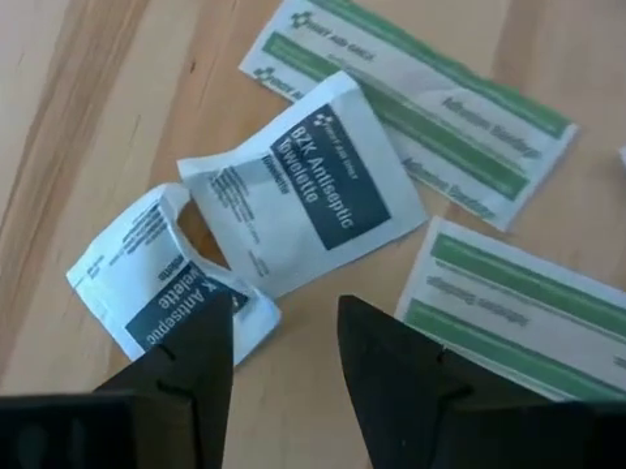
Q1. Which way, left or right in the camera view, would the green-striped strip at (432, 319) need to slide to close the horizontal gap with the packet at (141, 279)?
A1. left

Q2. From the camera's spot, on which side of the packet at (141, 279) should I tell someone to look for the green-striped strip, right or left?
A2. right

